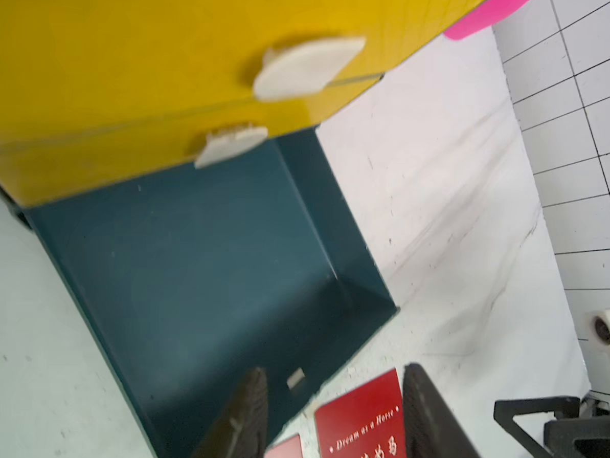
TCP advance needed to reach the drawer at [43, 173] (millimetres) ... 53
the drawer at [43, 173] left-right relation to gripper ... left
